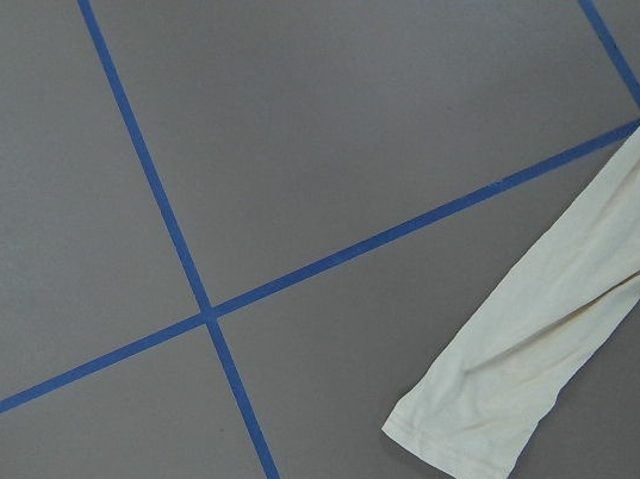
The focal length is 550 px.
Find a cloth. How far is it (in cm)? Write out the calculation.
Pixel: (473, 411)
Edges: (522, 258), (612, 330)
Apparent span = sqrt((612 - 522)^2 + (330 - 258)^2) = 115 px
True span: about 8.7 cm
Distance from the camera = focal length * true span / apparent span = 550 * 8.7 / 115 = 41.6 cm
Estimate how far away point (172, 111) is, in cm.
49.6
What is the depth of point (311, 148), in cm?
47.8
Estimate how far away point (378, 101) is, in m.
0.477
